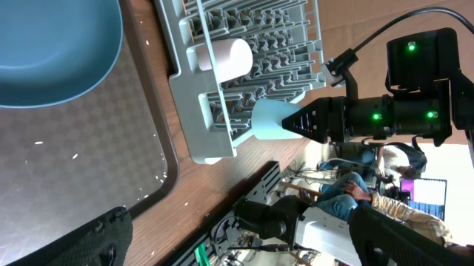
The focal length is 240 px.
How far are the tips of the gripper jaws from the big round blue plate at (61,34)?
A) 66.1 centimeters B) 14.7 centimeters C) 31.2 centimeters D) 6.9 centimeters
Answer: C
